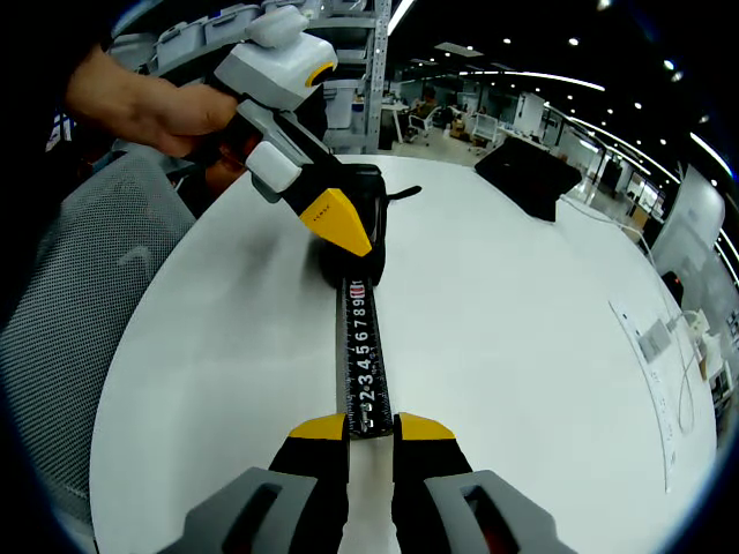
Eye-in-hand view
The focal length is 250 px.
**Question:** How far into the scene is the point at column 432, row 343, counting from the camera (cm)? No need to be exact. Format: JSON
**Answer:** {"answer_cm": 17}

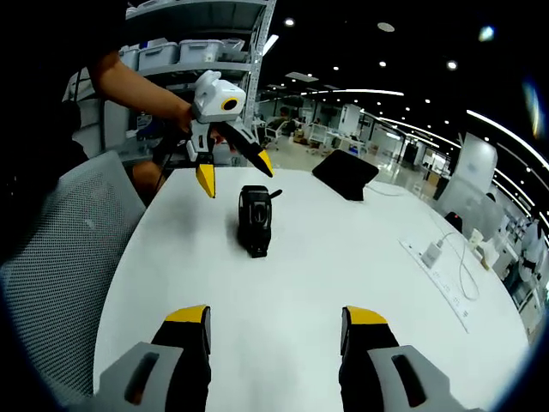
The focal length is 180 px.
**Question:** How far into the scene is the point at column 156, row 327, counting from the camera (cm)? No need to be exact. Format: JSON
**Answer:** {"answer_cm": 15}

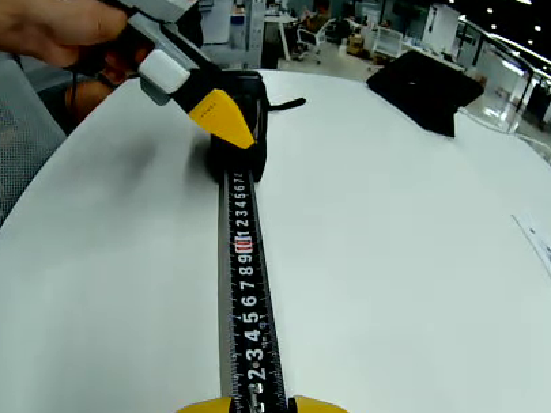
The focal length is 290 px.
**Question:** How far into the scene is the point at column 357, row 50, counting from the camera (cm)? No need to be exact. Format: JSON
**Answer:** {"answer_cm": 454}

